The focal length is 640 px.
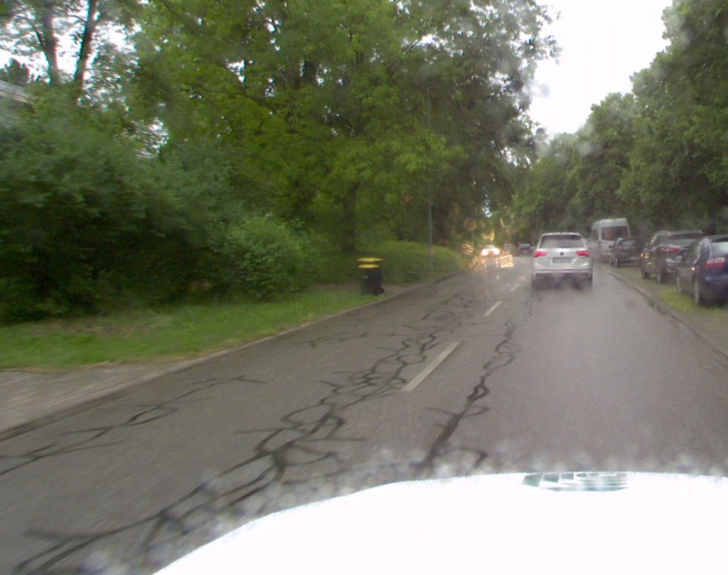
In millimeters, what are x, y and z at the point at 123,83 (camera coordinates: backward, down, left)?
(-17891, -4990, 5464)

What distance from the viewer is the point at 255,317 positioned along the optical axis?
13.1 metres

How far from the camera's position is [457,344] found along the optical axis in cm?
897

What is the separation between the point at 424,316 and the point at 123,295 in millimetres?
6227

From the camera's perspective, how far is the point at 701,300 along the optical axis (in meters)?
11.4

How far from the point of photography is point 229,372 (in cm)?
896

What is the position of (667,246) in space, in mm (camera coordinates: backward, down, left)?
(-17117, -1078, -8782)

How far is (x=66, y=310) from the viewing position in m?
14.0

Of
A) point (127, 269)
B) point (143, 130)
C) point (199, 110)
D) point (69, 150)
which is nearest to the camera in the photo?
point (69, 150)

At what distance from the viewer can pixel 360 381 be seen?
290 inches

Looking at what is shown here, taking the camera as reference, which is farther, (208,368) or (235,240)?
(235,240)

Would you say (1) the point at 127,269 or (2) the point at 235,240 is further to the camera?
(2) the point at 235,240

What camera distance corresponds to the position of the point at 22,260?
41.0 feet

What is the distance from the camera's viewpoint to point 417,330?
10952 millimetres

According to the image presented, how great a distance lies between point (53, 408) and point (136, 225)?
22.0 ft

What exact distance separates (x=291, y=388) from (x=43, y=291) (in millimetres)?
8860

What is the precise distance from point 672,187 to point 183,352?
22166 millimetres

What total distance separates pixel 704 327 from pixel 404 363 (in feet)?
15.2

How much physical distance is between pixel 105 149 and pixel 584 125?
53146 mm

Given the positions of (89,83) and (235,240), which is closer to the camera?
(235,240)

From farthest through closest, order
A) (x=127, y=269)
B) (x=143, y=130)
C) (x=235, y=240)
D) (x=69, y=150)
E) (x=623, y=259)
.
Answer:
(x=623, y=259), (x=143, y=130), (x=235, y=240), (x=127, y=269), (x=69, y=150)

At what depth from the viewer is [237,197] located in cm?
1851

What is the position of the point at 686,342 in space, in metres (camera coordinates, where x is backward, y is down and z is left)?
(-7.93, 0.80, -4.32)
